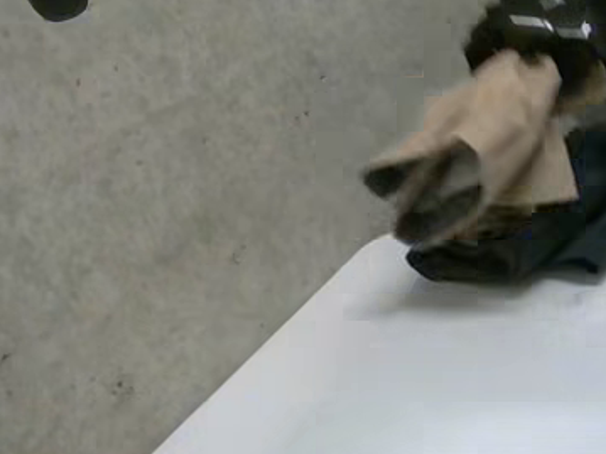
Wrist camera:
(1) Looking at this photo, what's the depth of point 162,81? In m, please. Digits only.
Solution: 0.776
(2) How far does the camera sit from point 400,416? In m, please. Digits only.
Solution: 0.532
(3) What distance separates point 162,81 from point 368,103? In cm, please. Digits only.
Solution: 38.2
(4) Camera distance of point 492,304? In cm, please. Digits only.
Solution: 61.7
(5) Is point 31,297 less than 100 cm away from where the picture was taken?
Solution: yes
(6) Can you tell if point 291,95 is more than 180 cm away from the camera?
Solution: no
